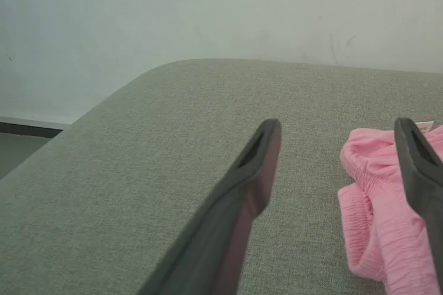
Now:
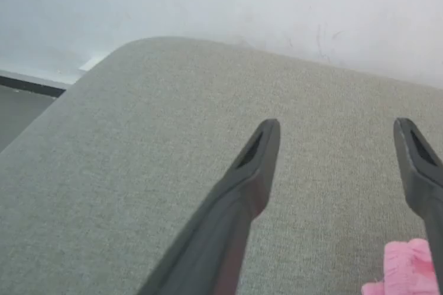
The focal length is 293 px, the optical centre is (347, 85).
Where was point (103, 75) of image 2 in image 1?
[125, 106]
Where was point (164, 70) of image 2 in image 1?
[181, 94]
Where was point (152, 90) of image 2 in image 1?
[167, 111]
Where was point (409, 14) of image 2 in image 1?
[420, 14]
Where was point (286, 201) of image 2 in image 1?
[298, 193]
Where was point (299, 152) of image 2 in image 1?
[313, 145]
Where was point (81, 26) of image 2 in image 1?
[118, 84]
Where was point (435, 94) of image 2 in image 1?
out of view
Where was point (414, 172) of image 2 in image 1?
on the gripper
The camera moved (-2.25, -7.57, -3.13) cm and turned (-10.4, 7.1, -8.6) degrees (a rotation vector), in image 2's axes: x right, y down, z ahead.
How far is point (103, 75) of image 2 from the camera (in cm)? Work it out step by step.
Same point in image 1: (125, 106)
Lens distortion: too large to triangulate
Depth by eye: about 38.5 cm
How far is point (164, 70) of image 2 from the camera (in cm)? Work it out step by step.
Same point in image 1: (181, 94)
Lens distortion: small
With the camera's turn undone = (181, 94) rotated by (10.4, -7.1, 8.6) degrees = (130, 8)
Parallax in y = 8 - 70 = -62 px
Pixels from centre = 8 - 85 = -77 px
Depth = (focal length * move down - pixels from centre * move ahead) / parallax = (293 * (-7.57) - (-77) * (-3.13)) / (-62) = (-2218.01 - 241.01) / (-62) = -2459.02 / (-62) = 39.7 cm
